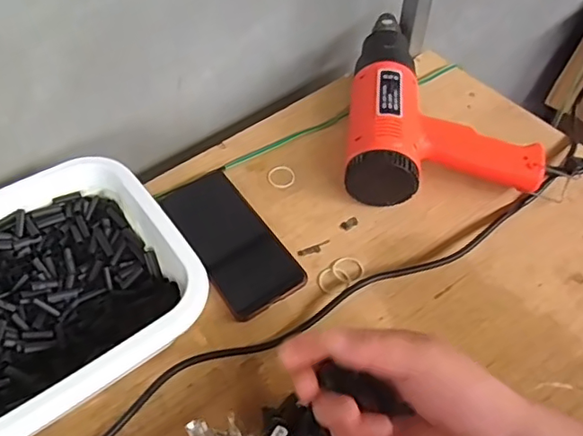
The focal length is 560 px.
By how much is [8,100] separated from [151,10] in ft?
0.546

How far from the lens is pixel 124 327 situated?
0.457m

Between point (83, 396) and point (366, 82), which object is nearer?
point (83, 396)

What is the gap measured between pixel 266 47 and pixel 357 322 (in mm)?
367

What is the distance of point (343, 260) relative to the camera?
546mm

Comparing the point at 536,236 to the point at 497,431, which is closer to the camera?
the point at 497,431

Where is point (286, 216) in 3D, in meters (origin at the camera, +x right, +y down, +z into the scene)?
(-0.006, -0.002, 0.573)

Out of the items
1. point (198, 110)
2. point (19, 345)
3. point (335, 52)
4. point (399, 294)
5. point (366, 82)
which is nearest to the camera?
point (19, 345)

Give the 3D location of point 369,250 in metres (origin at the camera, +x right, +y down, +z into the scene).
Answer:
(0.075, 0.031, 0.554)

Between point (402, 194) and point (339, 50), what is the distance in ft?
1.020

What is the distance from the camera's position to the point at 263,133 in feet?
2.144

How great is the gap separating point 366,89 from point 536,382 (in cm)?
32.3

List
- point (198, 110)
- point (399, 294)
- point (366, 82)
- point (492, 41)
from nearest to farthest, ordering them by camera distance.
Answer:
point (399, 294)
point (366, 82)
point (198, 110)
point (492, 41)

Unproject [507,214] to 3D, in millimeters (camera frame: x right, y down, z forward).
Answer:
(211, -4, 570)

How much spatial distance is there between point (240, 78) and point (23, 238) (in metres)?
0.328

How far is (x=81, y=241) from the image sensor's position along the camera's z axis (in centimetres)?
49.8

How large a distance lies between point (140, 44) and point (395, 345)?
40.2cm

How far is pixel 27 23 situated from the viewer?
0.476m

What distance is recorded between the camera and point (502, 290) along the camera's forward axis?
0.527 metres

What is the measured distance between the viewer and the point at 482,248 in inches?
21.88

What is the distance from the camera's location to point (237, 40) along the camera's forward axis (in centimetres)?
65.0

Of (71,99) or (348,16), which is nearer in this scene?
(71,99)

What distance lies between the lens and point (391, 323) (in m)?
0.508
